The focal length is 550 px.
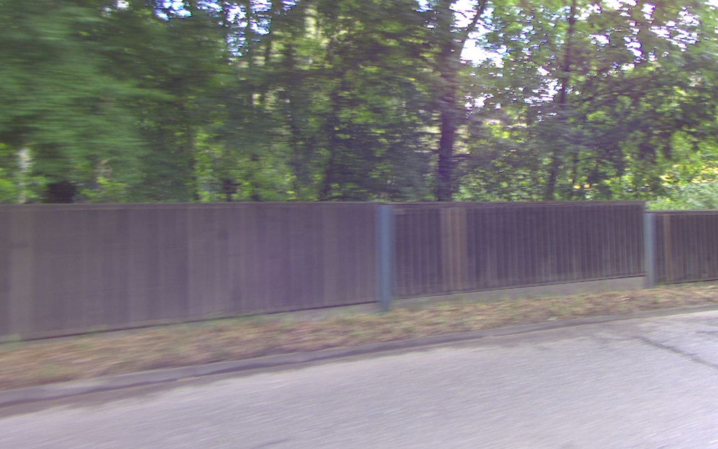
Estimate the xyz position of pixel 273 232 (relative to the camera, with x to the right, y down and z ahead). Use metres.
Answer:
(-0.80, 0.07, 5.26)

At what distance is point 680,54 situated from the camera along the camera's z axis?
25.3 ft

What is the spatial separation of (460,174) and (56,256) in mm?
6348

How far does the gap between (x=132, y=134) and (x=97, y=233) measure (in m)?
1.51

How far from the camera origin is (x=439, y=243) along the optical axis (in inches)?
238

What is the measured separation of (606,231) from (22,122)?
22.0ft

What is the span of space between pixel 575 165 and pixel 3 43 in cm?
1072

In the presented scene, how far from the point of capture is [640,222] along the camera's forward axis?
23.7ft

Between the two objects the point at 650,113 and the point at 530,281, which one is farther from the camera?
the point at 650,113

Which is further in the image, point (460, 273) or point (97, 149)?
point (460, 273)

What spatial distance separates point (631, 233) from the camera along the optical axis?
23.5 ft

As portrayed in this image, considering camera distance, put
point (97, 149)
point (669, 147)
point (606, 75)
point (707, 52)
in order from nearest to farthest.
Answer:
point (97, 149), point (707, 52), point (669, 147), point (606, 75)

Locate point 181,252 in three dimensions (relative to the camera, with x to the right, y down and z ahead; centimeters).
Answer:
(-152, 23, 487)

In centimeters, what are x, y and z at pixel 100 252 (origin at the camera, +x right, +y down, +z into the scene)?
(-208, 21, 461)

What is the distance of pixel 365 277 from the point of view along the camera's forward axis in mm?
5685

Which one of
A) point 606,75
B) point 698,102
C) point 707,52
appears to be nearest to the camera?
point 707,52

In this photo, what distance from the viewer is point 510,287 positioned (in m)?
6.42

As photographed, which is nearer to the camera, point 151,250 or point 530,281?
point 151,250

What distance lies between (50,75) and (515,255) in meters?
5.01

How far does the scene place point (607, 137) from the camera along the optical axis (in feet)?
33.0

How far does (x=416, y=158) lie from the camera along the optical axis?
7.21 meters

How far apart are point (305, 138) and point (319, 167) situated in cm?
121

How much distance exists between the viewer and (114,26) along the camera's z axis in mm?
6232
